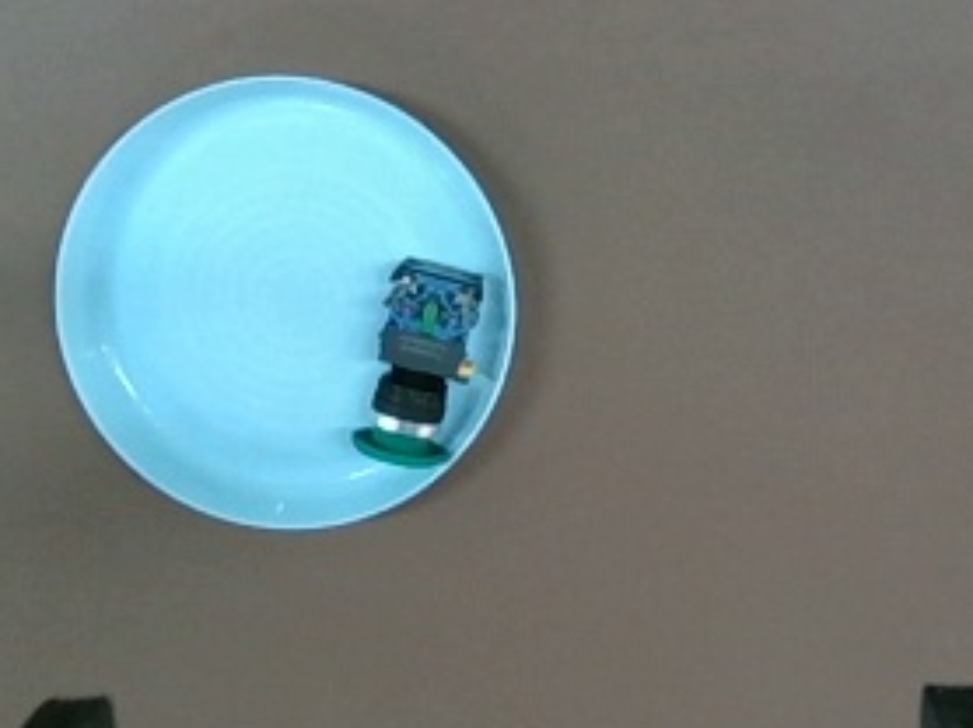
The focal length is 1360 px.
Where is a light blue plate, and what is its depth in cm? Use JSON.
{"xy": [239, 232], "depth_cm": 55.4}
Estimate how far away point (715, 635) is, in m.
0.573
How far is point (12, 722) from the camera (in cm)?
58.3
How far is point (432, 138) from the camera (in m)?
0.532
